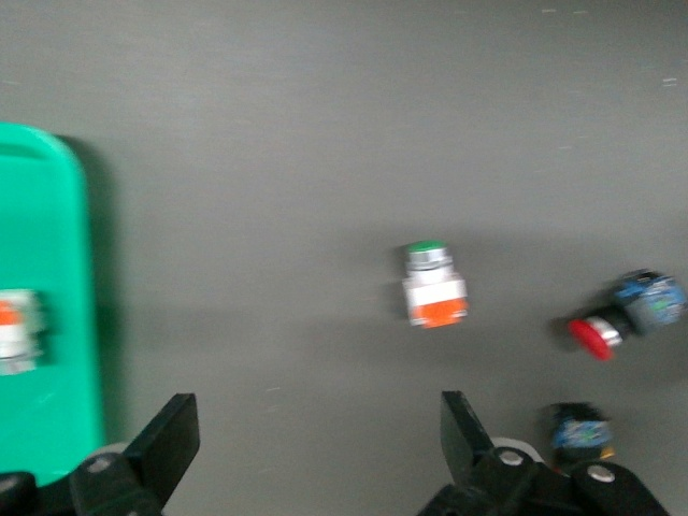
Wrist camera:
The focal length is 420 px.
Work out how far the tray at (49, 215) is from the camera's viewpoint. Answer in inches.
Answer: 12.7 inches
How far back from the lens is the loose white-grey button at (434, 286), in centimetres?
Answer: 31.3 centimetres
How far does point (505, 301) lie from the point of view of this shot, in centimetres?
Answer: 34.8 centimetres
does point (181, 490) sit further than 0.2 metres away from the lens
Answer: yes
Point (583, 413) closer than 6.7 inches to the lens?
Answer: no
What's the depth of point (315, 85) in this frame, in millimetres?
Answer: 302 millimetres
